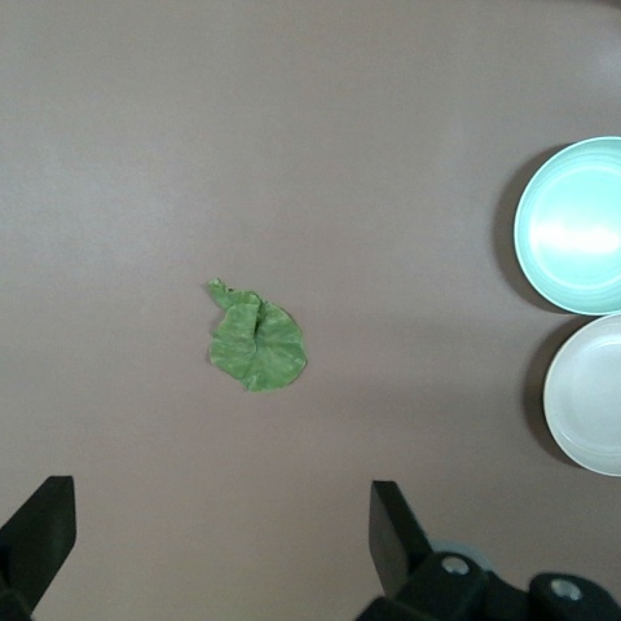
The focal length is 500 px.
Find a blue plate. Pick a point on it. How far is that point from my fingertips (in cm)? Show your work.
Where the fingertips would meet: pixel (223, 505), depth ≈ 16.4 cm
Blue plate: pixel (591, 207), depth ≈ 57.9 cm
Forward = object depth - fingertip depth = 57.9 - 16.4 = 41.5 cm
Right of the fingertips ≈ 40.3 cm
Down from the fingertips ≈ -18.9 cm
Total distance = √(forward² + right² + down²) = √(41.5² + 40.3² + (-18.9)²) = 60.9 cm
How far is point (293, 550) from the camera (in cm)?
63.0
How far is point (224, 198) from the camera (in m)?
0.586
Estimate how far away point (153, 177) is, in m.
0.584
